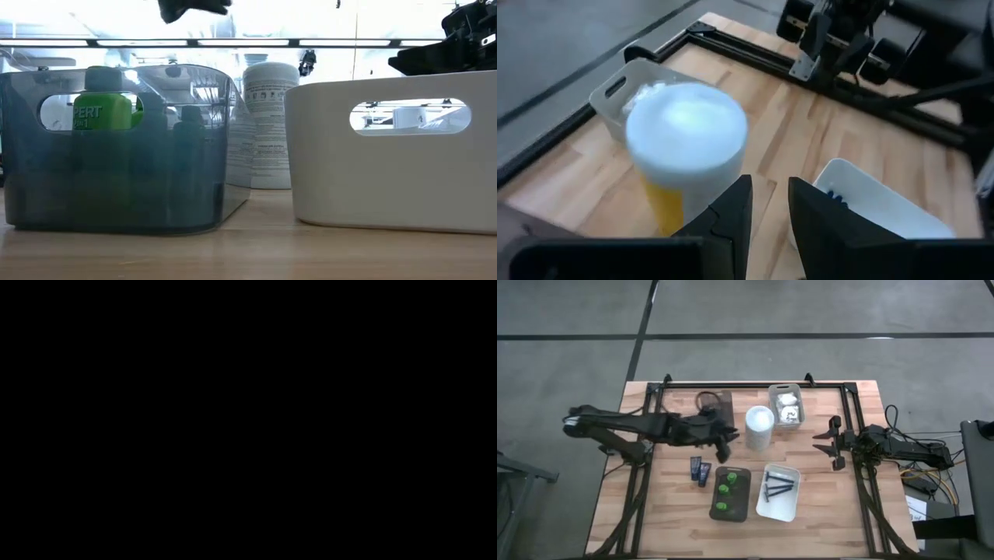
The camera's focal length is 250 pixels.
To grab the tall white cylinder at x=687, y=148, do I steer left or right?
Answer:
left
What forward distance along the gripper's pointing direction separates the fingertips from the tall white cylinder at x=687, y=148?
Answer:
0.090 m
